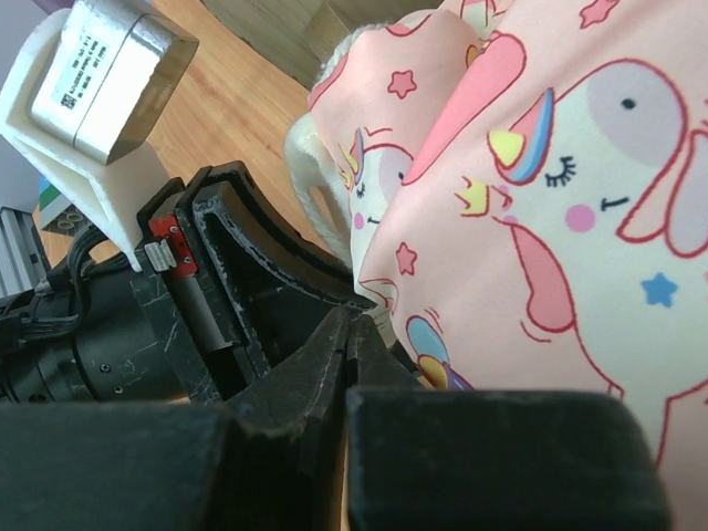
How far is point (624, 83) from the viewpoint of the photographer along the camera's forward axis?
64 millimetres

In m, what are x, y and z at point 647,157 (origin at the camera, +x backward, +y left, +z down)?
(-0.061, -0.039, -0.014)

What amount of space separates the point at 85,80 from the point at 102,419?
12.4 centimetres

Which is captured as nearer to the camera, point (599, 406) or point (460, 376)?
point (599, 406)

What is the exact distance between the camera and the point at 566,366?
0.071 metres

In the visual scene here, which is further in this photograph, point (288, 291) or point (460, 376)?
point (288, 291)

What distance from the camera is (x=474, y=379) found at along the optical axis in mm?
85

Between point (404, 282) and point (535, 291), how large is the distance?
0.027 m

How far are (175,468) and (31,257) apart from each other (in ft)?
2.024

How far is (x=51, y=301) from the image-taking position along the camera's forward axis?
0.171 m

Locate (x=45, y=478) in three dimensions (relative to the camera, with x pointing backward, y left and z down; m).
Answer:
(-0.032, 0.020, 0.014)

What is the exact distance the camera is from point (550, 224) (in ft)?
0.238

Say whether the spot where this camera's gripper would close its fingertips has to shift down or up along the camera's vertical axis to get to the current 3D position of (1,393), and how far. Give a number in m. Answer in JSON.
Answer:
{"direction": "down", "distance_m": 0.026}

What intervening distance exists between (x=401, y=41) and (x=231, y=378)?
0.117m

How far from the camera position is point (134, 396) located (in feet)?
0.548

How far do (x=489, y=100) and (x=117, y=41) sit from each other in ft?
0.330

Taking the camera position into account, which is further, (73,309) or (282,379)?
(73,309)

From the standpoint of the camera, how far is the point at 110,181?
0.456 feet

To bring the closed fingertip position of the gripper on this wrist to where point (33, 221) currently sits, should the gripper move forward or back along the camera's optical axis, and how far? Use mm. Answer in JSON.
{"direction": "forward", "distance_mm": 442}

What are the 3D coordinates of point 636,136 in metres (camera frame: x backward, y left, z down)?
(-0.062, -0.038, -0.017)

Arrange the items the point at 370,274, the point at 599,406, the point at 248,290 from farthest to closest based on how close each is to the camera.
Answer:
the point at 248,290 → the point at 370,274 → the point at 599,406

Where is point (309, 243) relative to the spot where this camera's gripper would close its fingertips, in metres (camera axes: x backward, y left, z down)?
(-0.050, 0.018, -0.026)

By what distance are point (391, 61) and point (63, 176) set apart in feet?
0.310

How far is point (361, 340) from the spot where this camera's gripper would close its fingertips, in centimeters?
3.3

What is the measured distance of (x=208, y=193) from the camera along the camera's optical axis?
0.154 metres

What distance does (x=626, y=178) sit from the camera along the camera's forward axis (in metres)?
0.064

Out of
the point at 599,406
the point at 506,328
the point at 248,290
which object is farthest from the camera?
the point at 248,290
